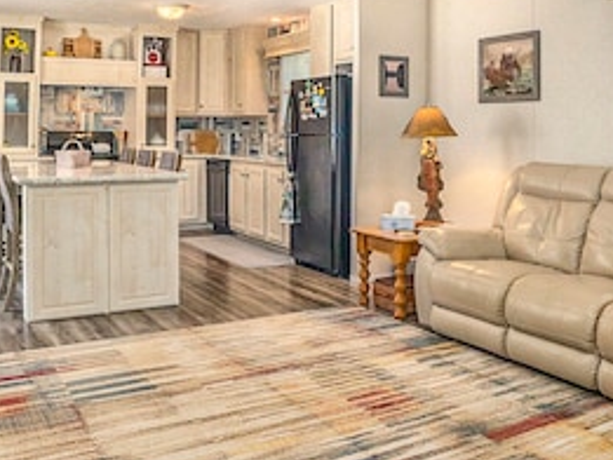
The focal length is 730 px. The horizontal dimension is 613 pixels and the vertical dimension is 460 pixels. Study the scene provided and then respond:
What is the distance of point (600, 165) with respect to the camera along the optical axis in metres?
4.64

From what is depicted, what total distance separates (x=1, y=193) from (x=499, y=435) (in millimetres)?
3935

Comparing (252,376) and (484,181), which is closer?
(252,376)

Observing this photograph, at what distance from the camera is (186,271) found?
21.6 ft

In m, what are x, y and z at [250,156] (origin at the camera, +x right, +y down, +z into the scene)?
(-0.68, -0.93, 8.89)

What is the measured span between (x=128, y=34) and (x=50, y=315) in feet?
15.6

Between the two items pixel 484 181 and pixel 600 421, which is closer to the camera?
pixel 600 421

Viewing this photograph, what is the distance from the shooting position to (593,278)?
3.91 meters

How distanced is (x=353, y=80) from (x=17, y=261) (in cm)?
286

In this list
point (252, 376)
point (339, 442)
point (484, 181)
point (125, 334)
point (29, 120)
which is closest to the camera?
point (339, 442)

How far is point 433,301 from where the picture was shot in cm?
447

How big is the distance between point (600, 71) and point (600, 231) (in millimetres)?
1217

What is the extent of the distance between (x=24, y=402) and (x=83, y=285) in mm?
1541

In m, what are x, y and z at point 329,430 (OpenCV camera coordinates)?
(0.10, 0.82, 3.22)

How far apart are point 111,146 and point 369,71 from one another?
3.91 m

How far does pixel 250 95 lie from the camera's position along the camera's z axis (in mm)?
8938

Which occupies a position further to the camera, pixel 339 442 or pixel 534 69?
pixel 534 69

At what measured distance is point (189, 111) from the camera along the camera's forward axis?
9123mm

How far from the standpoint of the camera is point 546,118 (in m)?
5.08

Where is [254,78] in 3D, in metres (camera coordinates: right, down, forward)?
(-0.63, -1.89, 8.91)

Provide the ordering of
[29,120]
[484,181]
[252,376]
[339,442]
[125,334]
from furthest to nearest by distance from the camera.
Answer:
[29,120] → [484,181] → [125,334] → [252,376] → [339,442]

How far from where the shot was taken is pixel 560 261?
4.22 m

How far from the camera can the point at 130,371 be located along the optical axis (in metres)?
3.95
